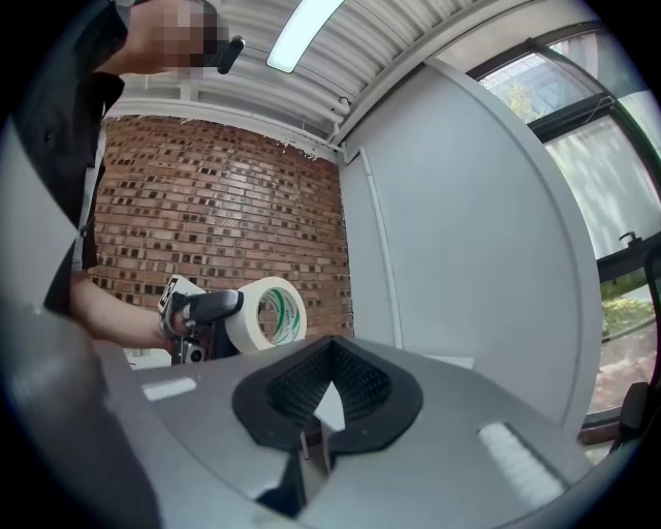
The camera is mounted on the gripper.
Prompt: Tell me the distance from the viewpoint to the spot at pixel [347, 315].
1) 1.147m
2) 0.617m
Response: 1) 1.147m

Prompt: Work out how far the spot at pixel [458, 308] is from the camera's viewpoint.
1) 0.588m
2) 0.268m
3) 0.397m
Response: 1) 0.588m

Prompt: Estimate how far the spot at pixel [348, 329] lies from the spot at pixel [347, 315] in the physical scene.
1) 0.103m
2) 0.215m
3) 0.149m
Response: 1) 0.103m

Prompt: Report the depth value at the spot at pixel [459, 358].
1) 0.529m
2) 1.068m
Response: 1) 0.529m

